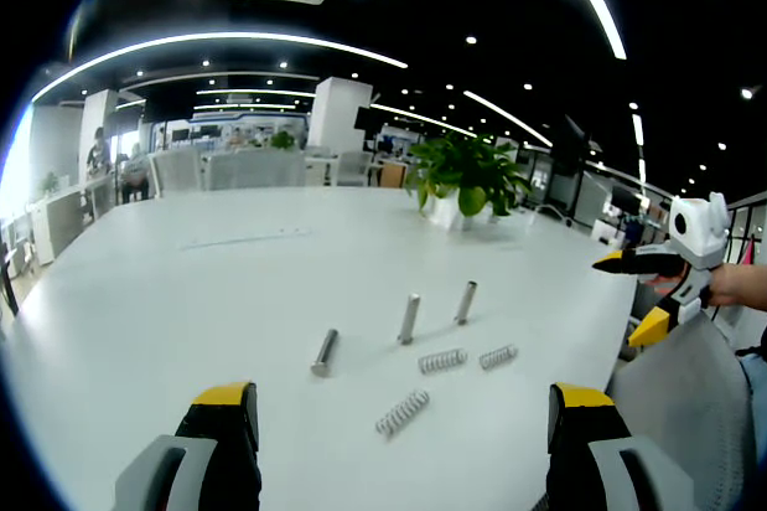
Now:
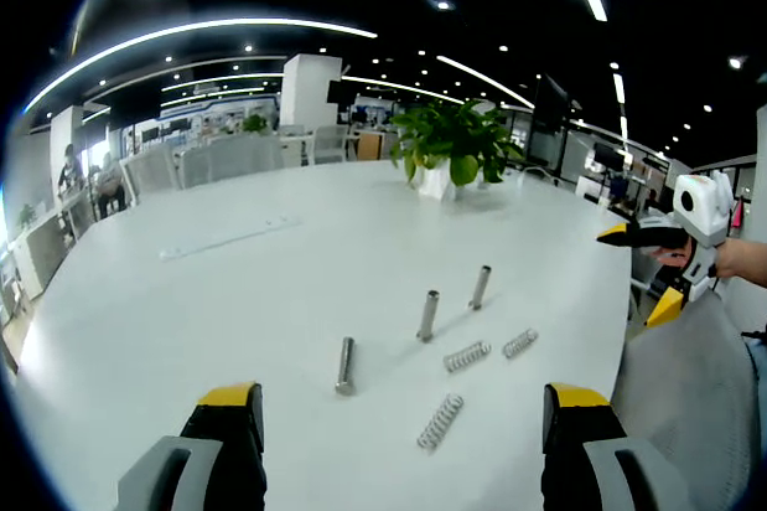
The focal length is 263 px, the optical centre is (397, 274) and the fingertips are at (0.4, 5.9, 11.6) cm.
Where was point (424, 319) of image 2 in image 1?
[405, 323]
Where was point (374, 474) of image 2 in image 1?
[330, 449]
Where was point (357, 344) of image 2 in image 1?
[340, 336]
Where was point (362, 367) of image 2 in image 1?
[341, 356]
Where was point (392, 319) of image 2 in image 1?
[377, 321]
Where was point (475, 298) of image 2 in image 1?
[460, 312]
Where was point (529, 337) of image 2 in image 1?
[509, 353]
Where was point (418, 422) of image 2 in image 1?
[379, 409]
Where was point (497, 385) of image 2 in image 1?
[468, 390]
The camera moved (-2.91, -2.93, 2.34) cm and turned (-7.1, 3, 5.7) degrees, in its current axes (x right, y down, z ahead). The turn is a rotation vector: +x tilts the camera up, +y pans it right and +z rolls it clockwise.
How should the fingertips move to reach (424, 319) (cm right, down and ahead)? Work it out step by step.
Match in image 1: (405, 323)
Lens distortion: small
Without the rotation = (405, 323) rotated by (7.1, -3, -5.7) degrees = (394, 290)
Shift in x = 394 - 424 = -30 px
Pixels from centre = 394 - 397 = -3 px
Depth = (focal length · move right - pixels from centre · move ahead) / shift = (263 · (-2.91) - (-3) · 2.34) / (-30) = (-765.33 - (-7.02)) / (-30) = -758.31 / (-30) = 25.3 cm
Right of the camera = (x - centre x) · depth / focal length = (424 - 397) · 25.3 / 263 = 2.6 cm
Down from the camera = (y - centre y) · depth / focal length = (319 - 274) · 25.3 / 263 = 4.3 cm
Offset = (right, down, depth) - fingertips = (2.6, 4.3, 25.3) - (0.4, 5.9, 11.6) = (2.2, -1.6, 13.7) cm
If I closed now, would that point be between the fingertips? no
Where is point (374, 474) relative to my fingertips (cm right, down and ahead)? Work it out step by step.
Match in image 1: (330, 449)
Lens distortion: too large to triangulate
Depth by eye ≈ 14.5 cm
Right of the camera ≈ -1.6 cm
Down from the camera ≈ 14.1 cm
Offset = (right, down, depth) - fingertips = (-1.6, 14.1, 14.5) - (0.4, 5.9, 11.6) = (-2.0, 8.2, 2.9) cm
If I closed now, would that point be between the fingertips? no
